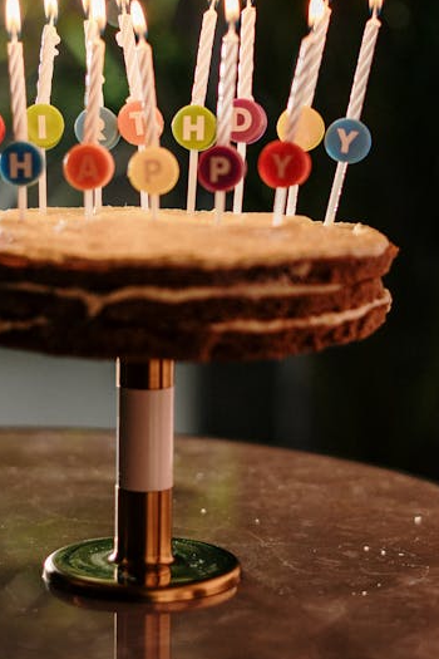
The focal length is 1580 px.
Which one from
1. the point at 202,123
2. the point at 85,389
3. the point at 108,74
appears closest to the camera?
the point at 202,123

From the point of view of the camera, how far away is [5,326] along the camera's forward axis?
35.6 inches

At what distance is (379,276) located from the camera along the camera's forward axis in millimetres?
991

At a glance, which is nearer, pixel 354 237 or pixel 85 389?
pixel 354 237

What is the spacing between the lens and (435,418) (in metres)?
2.37

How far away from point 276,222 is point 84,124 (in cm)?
14

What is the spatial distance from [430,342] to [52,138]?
1224mm

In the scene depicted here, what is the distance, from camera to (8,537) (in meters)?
1.09

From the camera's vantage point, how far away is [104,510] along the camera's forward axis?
1.16 m

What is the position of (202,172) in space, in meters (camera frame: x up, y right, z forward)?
(0.10, -0.01, 1.00)

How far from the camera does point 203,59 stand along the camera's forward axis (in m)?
1.09

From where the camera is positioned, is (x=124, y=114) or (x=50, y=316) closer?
(x=50, y=316)

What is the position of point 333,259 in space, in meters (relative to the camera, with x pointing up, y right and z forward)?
(0.04, 0.07, 0.93)

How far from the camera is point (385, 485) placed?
1.24m

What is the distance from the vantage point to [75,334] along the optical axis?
2.91 ft

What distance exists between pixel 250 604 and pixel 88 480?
1.02ft

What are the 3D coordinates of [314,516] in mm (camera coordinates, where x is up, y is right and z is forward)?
(-135, 68, 1150)

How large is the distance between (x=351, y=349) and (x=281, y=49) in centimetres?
45

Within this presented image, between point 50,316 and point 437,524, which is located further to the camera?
point 437,524

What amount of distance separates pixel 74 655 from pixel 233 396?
2013mm

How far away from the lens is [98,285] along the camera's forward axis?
2.88 ft

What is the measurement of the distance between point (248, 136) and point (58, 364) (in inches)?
149

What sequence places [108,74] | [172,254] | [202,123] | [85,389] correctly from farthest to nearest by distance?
[85,389] → [108,74] → [202,123] → [172,254]
